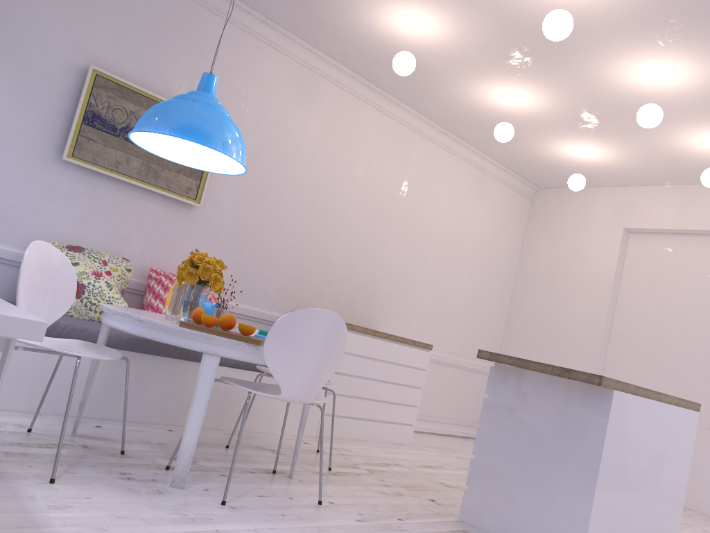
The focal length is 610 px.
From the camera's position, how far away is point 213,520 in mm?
2222

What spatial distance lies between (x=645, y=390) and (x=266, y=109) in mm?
3329

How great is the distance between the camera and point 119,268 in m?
3.84

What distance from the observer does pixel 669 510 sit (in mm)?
3171

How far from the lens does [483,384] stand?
6.87m

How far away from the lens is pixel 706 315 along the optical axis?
567 centimetres

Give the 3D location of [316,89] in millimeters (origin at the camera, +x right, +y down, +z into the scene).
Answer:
(-318, -1465, 5085)

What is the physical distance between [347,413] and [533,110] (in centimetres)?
292

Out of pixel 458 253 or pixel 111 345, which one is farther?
pixel 458 253

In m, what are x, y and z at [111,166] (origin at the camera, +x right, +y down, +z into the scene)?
(-1.58, -0.65, 3.99)

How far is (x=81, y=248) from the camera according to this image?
3.76 meters

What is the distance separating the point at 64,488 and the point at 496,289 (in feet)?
17.8

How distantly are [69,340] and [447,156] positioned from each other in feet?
14.2

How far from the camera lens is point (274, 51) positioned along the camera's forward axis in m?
4.80

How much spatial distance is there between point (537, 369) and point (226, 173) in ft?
5.93

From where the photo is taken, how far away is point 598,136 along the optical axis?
535cm

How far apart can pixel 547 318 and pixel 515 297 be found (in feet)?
1.60

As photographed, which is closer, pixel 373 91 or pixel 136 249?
pixel 136 249

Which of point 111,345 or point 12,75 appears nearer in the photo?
point 111,345

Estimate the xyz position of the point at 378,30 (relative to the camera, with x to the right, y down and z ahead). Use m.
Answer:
(0.17, -1.70, 4.44)

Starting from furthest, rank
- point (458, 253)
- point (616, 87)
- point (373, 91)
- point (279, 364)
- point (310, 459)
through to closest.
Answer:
point (458, 253)
point (373, 91)
point (616, 87)
point (310, 459)
point (279, 364)

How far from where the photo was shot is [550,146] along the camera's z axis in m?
5.84

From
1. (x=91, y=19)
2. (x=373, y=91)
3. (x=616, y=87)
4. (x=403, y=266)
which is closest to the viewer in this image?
(x=91, y=19)
